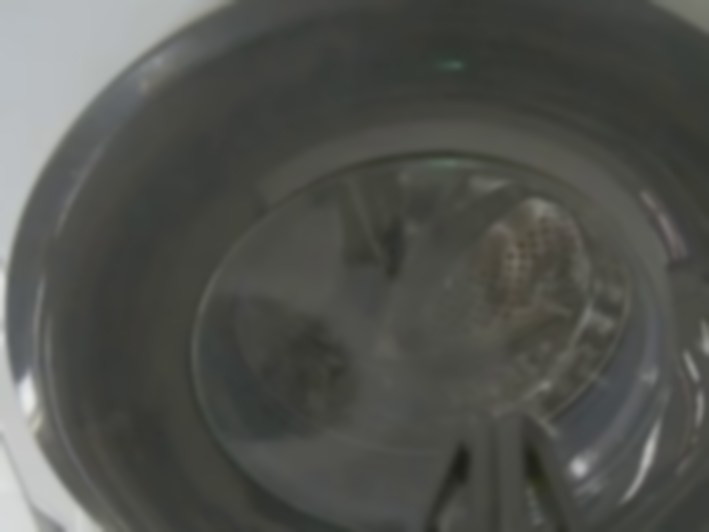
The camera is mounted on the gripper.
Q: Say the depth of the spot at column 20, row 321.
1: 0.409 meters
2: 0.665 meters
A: 1
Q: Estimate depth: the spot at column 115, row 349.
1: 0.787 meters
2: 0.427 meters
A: 2
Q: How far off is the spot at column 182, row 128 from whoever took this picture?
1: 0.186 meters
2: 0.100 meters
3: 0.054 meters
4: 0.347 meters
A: 4
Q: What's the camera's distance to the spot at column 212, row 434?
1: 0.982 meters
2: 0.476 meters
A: 2
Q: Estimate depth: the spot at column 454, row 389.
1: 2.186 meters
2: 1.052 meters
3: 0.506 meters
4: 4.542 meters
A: 3
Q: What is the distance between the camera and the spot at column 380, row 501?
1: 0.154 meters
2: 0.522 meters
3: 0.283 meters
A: 2
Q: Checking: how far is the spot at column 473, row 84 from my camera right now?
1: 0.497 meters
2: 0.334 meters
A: 2
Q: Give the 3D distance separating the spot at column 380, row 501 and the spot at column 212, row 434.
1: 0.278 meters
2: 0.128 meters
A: 2
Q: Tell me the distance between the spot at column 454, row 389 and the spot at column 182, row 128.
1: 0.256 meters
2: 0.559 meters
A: 1
